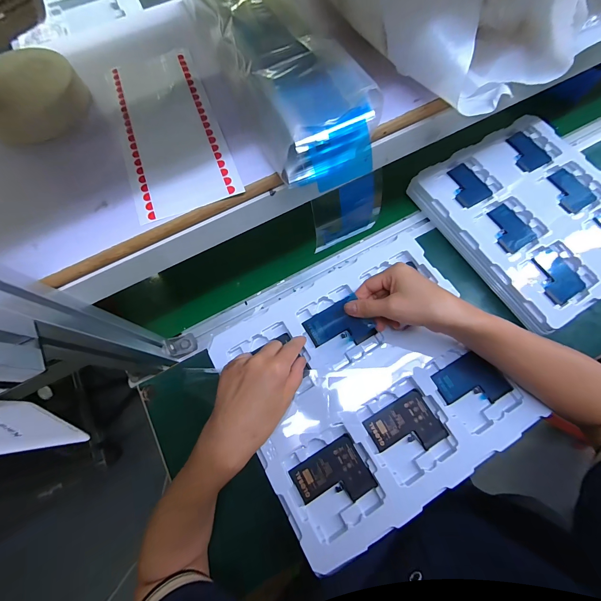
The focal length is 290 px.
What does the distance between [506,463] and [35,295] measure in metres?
1.062

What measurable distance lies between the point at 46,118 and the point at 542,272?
64.9 centimetres

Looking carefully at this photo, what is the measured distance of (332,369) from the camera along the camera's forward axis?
35.6cm

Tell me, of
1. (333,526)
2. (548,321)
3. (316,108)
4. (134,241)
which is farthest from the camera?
(548,321)

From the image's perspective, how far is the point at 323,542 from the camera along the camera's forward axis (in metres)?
0.295

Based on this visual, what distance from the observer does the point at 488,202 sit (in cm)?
47.5

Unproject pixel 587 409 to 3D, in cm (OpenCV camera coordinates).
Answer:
(29.0, 11.0, 29.0)

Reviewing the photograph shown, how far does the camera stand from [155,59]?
31.3 centimetres

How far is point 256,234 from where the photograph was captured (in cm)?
58.1

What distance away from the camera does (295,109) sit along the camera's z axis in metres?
0.222

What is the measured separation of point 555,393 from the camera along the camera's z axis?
299mm

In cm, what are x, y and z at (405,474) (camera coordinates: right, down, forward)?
(11.6, 19.3, 31.6)

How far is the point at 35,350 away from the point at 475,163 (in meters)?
0.635

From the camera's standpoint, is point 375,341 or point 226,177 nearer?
point 226,177

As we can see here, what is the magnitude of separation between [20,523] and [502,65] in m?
1.789

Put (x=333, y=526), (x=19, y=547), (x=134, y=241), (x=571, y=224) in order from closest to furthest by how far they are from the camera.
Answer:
(x=134, y=241), (x=333, y=526), (x=571, y=224), (x=19, y=547)

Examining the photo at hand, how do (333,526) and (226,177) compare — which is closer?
(226,177)

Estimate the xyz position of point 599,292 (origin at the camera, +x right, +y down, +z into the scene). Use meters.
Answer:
(0.436, -0.012, 0.419)

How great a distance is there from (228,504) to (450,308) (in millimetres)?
382

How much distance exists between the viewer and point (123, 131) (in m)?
0.280

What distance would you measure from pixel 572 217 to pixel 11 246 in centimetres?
71.6

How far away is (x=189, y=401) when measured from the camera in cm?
42.9

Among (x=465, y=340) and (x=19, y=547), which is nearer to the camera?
(x=465, y=340)
